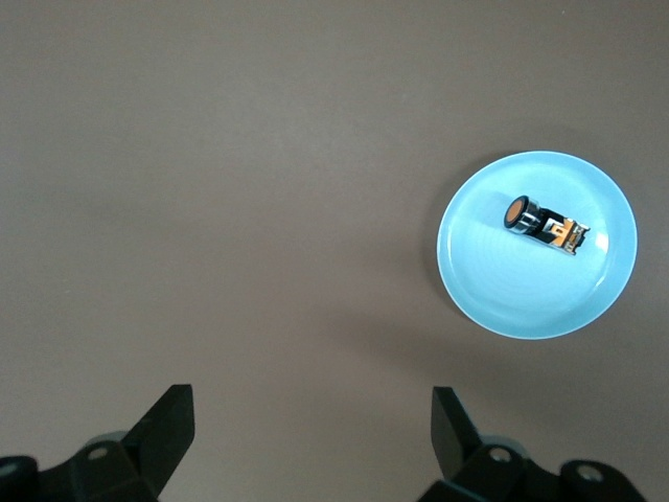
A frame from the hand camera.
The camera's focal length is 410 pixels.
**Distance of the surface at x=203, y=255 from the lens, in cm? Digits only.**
47.0

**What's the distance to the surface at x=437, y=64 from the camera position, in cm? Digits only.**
40.6

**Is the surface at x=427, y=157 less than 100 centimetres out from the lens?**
Yep

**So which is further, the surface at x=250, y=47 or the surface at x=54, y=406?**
surface at x=54, y=406

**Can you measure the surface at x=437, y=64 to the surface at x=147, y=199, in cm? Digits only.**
35.3

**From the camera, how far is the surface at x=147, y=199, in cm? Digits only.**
47.2

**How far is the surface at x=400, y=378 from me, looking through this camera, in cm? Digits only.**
45.2

